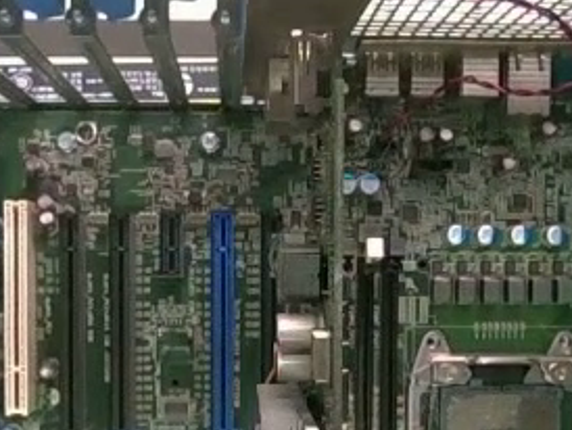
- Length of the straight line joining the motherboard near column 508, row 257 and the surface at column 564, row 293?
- 2.7 cm
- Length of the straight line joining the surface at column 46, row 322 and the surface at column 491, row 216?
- 18.9 cm
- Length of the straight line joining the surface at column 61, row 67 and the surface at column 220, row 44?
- 6.0 cm
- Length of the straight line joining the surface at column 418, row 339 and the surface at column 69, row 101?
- 17.2 cm
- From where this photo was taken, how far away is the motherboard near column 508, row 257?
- 34.6 cm
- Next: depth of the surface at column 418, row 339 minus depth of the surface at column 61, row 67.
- 6.7 cm
